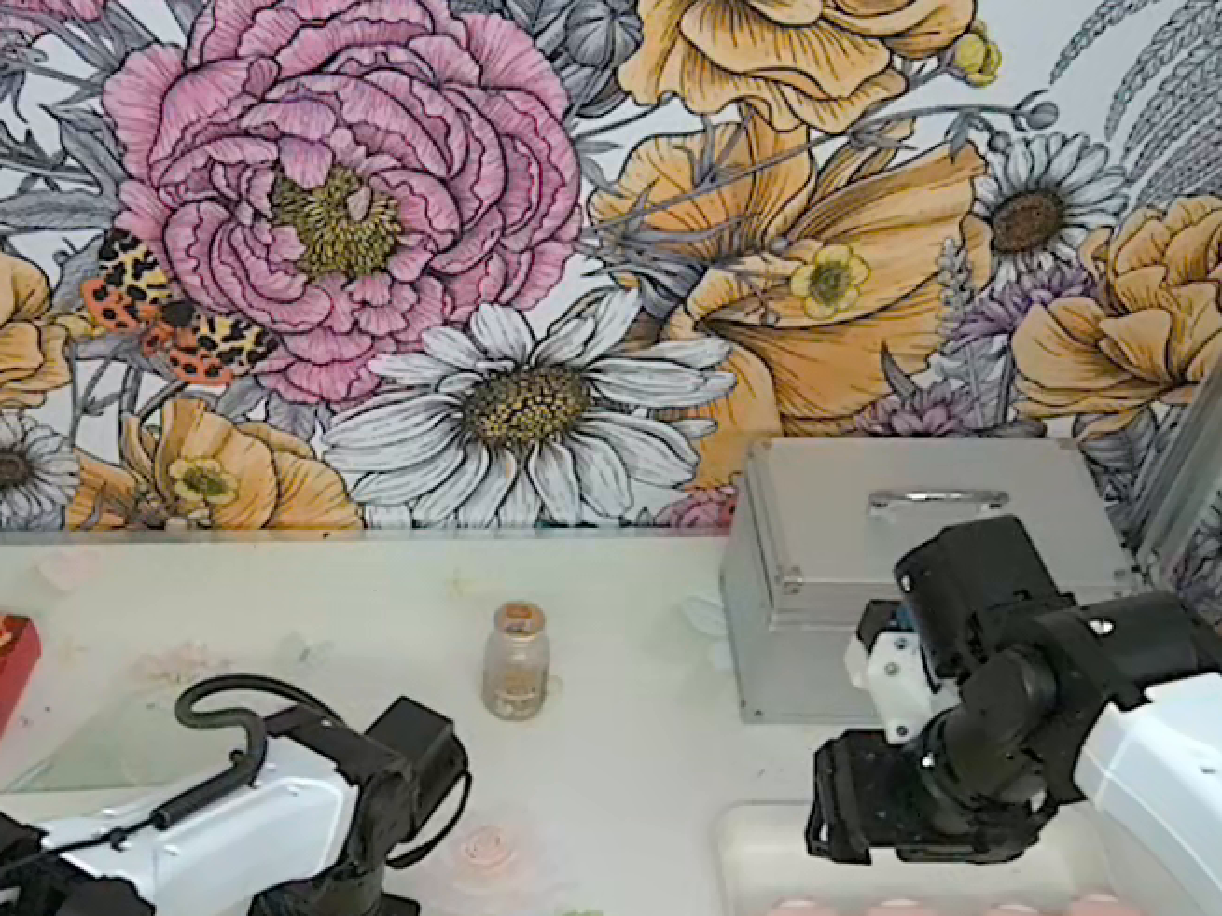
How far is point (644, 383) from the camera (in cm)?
115.3
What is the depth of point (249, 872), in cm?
64.5
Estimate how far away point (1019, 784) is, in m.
0.670
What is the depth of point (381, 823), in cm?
72.6
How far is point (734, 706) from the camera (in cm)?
112.1
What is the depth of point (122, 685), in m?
1.142
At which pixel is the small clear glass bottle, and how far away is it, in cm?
(517, 640), 105.5 cm
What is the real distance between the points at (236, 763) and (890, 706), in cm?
36.2
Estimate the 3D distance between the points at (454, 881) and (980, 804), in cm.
42.3
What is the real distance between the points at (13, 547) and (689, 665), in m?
0.608
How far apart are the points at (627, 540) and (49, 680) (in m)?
0.526
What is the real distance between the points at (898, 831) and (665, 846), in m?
0.320
